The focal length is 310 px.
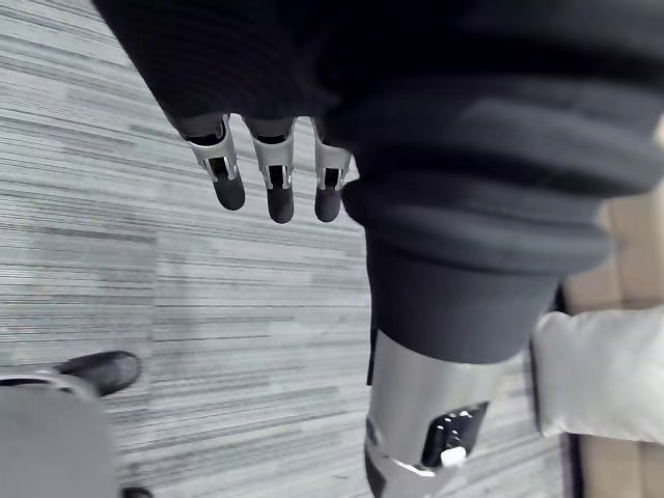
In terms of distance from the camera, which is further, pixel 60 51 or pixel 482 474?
pixel 482 474

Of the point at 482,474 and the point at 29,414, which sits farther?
the point at 482,474

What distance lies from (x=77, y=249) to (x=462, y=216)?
63.5 centimetres

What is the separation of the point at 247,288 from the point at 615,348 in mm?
1110

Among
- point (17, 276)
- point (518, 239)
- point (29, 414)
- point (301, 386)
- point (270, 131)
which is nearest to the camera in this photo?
point (518, 239)

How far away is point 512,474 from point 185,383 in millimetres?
923

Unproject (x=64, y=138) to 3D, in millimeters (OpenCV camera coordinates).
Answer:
(-459, -200, 520)

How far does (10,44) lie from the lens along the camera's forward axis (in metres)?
0.504

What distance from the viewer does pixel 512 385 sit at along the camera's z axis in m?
0.942

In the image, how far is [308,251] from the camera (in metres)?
0.681

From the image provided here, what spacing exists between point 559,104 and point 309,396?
0.677 meters

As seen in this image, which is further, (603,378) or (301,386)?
(603,378)

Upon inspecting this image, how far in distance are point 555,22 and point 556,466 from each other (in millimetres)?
1369

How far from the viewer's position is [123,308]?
1.713ft

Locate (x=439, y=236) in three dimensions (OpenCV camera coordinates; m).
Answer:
(0.017, -0.004, 0.055)

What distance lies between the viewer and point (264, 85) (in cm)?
7.0

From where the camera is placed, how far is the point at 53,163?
0.508 metres

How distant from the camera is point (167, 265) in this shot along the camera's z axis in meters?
0.555

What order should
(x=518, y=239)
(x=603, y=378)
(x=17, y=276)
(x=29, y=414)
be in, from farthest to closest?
(x=603, y=378) > (x=17, y=276) > (x=29, y=414) > (x=518, y=239)

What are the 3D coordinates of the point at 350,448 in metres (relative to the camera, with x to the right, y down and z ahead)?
(0.019, 0.405, 0.670)

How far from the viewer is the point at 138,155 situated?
22.19 inches

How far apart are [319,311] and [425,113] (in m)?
0.641

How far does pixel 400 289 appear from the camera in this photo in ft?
0.214
